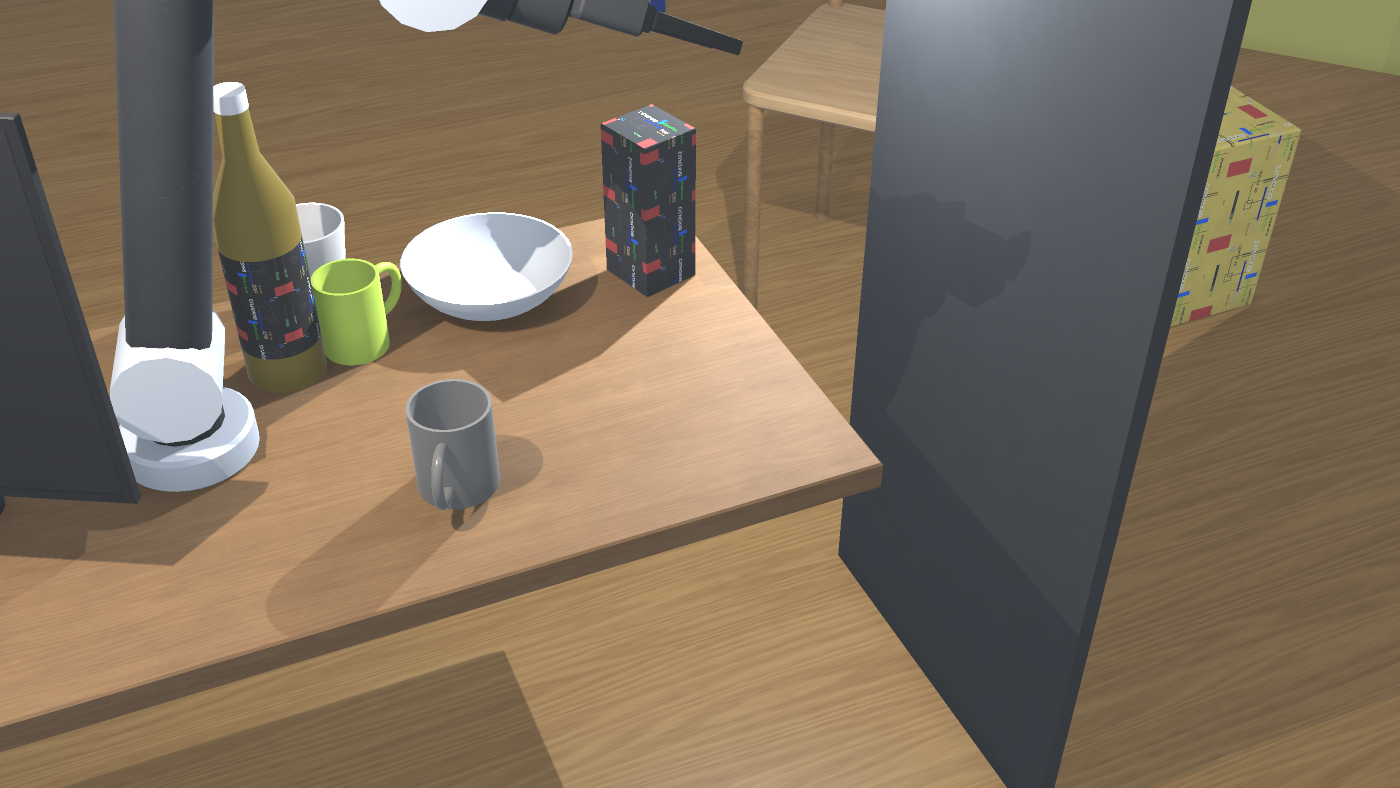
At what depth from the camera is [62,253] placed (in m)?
1.01

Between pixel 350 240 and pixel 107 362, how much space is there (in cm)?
149.9

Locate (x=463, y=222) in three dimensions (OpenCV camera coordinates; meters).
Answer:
(-0.256, -0.185, 1.556)

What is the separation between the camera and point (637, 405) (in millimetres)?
1380

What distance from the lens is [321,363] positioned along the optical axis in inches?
55.48

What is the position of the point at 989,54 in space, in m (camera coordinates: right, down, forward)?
(0.298, -0.350, 1.484)

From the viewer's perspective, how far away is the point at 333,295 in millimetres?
1377

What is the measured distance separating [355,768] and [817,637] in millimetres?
660

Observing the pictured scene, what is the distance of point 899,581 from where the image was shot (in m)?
2.01

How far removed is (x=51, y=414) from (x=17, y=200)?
7.52 inches

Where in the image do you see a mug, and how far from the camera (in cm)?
(355, 312), 139.2 cm

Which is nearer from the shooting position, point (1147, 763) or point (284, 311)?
point (284, 311)

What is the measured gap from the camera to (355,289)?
4.747 ft

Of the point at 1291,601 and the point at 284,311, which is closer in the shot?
the point at 284,311

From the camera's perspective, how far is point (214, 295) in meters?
2.74

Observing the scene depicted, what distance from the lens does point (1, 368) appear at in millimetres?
1072

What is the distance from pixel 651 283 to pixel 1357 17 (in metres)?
2.67

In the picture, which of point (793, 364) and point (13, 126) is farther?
point (793, 364)
